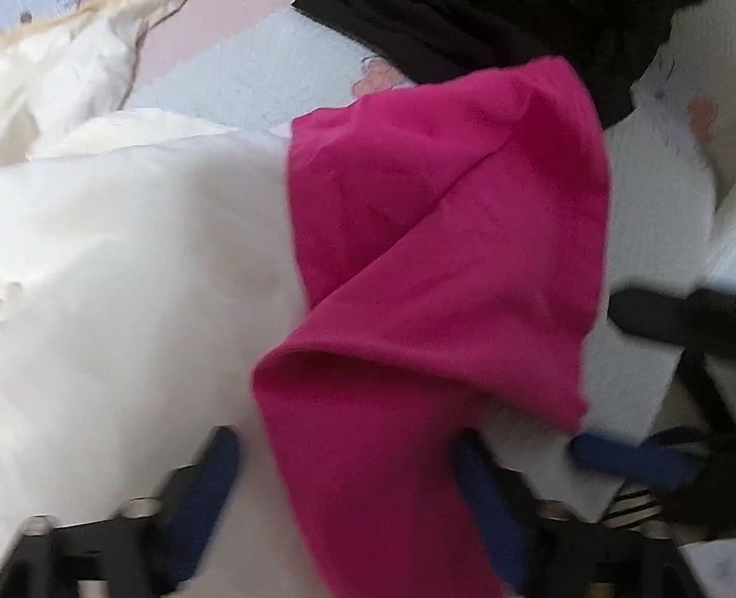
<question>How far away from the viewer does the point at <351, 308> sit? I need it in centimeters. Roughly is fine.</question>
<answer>About 12cm.</answer>
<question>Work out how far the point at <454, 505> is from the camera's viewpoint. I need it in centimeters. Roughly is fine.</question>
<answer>About 12cm.</answer>
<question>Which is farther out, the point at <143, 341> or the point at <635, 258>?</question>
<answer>The point at <635, 258>.</answer>
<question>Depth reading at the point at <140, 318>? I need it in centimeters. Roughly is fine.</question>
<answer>About 13cm.</answer>
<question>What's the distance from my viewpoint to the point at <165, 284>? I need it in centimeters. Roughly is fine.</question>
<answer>About 13cm.</answer>
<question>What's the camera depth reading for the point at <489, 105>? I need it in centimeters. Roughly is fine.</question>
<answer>About 15cm.</answer>
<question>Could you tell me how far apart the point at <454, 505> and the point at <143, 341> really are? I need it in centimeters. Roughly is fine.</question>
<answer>About 13cm.</answer>
